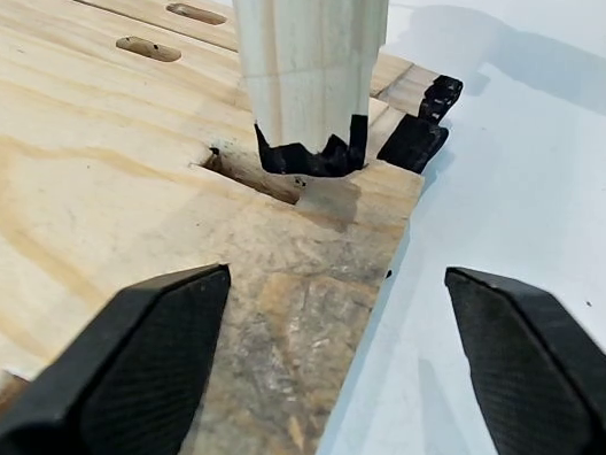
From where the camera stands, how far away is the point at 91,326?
65 millimetres

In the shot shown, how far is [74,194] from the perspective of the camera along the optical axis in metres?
0.116

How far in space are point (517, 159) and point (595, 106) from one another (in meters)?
0.078

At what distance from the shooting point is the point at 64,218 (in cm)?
11.1

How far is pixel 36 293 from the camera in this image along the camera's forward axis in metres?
0.097

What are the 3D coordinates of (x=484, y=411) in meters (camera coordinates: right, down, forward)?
(0.041, 0.042, 0.074)

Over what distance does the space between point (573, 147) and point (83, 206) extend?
8.61 inches

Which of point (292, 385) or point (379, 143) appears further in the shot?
point (379, 143)

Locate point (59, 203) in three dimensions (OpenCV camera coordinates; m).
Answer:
(-0.074, -0.007, 0.115)

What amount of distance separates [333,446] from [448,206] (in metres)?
0.106

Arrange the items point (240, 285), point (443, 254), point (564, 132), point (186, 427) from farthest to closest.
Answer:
point (564, 132) → point (443, 254) → point (240, 285) → point (186, 427)

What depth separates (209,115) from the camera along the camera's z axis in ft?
0.454

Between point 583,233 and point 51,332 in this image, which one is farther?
point 583,233

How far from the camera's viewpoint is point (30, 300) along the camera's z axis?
9.5 centimetres

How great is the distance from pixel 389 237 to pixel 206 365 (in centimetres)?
6.4

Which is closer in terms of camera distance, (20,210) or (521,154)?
(20,210)

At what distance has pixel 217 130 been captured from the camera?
0.134m

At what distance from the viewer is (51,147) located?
128mm

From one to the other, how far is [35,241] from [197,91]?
80 mm

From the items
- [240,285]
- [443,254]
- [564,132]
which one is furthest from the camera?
[564,132]

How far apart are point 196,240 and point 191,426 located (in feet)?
0.166

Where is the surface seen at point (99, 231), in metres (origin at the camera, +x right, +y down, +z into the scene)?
(-0.060, 0.002, 0.109)

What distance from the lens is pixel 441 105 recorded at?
0.155 m
